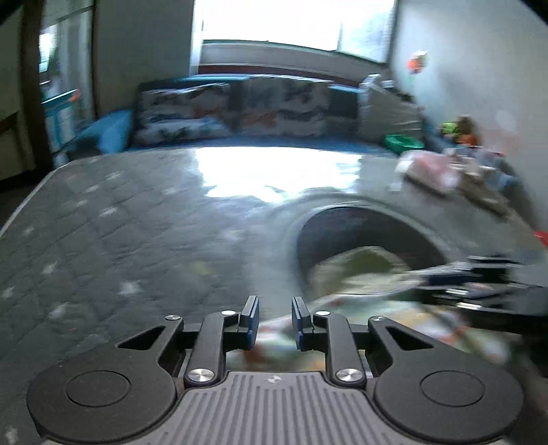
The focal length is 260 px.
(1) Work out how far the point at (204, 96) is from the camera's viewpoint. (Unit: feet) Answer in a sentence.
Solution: I'd say 4.8 feet.
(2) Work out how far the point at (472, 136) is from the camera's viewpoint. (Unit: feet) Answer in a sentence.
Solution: I'd say 4.7 feet.
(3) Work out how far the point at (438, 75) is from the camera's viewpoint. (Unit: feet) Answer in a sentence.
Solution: I'd say 5.4 feet.
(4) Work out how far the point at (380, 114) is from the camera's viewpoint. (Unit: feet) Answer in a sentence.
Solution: I'd say 5.6 feet.
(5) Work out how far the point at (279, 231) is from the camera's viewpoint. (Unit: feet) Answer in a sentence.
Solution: I'd say 1.0 feet.
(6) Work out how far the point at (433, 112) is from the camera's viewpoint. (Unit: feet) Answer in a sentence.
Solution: I'd say 6.0 feet.
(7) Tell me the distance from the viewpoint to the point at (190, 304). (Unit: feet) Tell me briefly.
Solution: Estimated at 0.7 feet.
